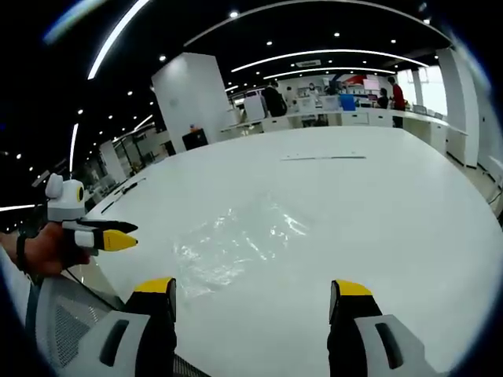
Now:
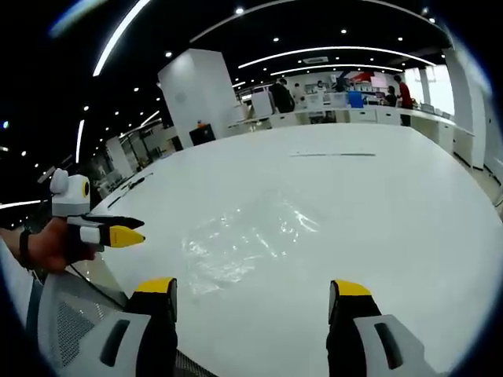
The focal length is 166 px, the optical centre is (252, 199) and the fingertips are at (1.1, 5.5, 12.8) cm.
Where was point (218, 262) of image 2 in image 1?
[209, 266]
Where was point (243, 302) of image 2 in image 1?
[234, 304]
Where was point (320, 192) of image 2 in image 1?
[310, 196]
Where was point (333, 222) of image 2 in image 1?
[323, 225]
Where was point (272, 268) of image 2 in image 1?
[264, 271]
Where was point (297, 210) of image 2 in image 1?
[286, 213]
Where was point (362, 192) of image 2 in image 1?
[353, 195]
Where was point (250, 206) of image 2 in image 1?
[241, 211]
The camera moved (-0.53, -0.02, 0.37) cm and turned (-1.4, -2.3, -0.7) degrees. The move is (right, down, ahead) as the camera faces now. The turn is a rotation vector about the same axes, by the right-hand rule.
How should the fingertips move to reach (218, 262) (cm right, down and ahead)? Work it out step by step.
Same point in image 1: (209, 266)
Lens distortion: small
Corrected for the turn = (209, 266) rotated by (1.4, 2.3, 0.7) degrees = (216, 260)
Shift in x = 216 - 218 = -2 px, too small to triangulate
Depth by eye ≈ 23.7 cm
Right of the camera ≈ -5.3 cm
Down from the camera ≈ 9.7 cm
Offset = (right, down, depth) - fingertips = (-5.3, 9.7, 23.7) - (1.1, 5.5, 12.8) = (-6.4, 4.2, 10.9) cm
Between the fingers? no
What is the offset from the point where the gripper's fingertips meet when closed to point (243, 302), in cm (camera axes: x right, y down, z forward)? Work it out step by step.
Same point in image 1: (234, 304)
Lens distortion: too large to triangulate
Depth by eye ≈ 17.2 cm
Right of the camera ≈ -1.1 cm
Down from the camera ≈ 12.5 cm
Offset = (right, down, depth) - fingertips = (-1.1, 12.5, 17.2) - (1.1, 5.5, 12.8) = (-2.2, 7.0, 4.4) cm
Between the fingers? no
